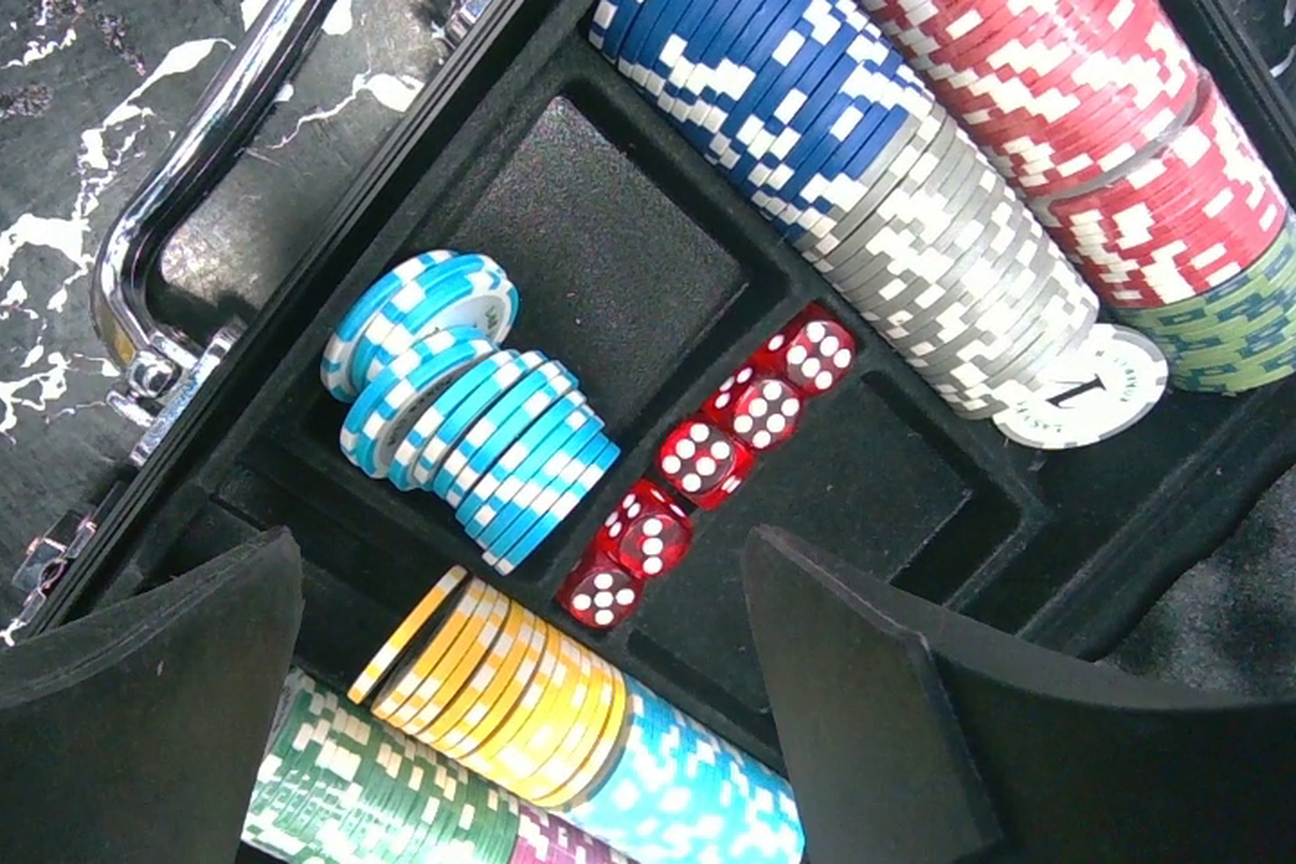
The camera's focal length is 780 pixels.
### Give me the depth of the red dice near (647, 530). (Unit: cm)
18.8

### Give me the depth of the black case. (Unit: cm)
17.5

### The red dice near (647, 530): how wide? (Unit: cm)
2.0

